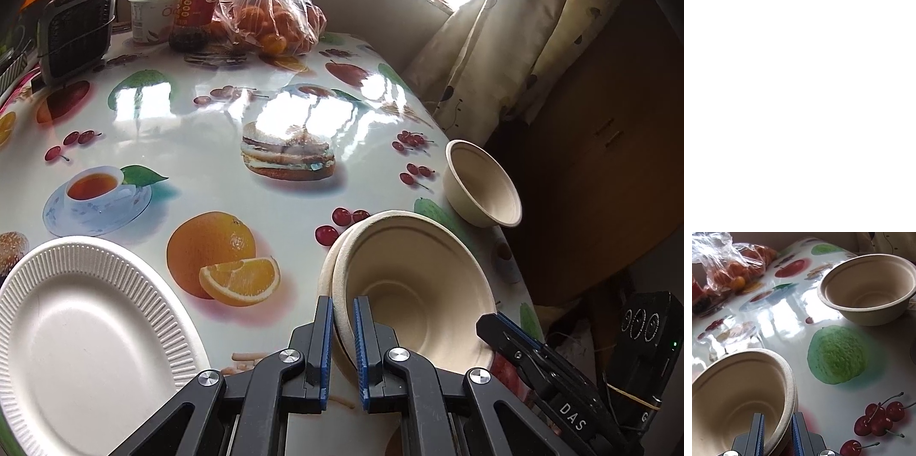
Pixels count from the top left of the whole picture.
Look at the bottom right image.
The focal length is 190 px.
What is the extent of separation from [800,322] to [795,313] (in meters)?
0.029

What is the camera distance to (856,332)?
230mm

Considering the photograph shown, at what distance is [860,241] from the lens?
658 mm

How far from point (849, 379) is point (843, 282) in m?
0.142

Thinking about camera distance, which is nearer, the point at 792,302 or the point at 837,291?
the point at 837,291

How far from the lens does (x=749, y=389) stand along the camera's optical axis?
0.187m

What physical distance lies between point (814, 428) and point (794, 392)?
0.059 metres

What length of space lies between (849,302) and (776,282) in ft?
0.738

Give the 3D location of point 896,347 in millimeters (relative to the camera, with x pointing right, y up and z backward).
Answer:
(102, 0, -194)

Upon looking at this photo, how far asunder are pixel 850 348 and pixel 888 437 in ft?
0.357

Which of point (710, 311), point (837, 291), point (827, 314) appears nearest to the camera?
point (837, 291)

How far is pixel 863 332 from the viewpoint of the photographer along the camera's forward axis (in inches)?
8.90

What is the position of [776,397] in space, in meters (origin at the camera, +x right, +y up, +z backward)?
(-0.025, -0.051, -0.174)

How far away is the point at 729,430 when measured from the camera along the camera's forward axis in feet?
0.561

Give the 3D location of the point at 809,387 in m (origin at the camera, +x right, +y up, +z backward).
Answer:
(0.006, -0.045, -0.200)

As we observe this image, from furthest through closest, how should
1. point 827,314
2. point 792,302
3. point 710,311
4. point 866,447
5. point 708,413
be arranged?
point 710,311
point 792,302
point 827,314
point 708,413
point 866,447

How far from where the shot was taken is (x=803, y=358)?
0.757ft

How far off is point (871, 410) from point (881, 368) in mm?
47

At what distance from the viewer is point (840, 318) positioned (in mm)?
259

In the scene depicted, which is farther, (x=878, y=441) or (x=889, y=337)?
(x=889, y=337)

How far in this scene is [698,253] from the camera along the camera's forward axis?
44.4 cm

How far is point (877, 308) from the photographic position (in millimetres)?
171

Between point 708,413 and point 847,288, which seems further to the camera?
point 847,288
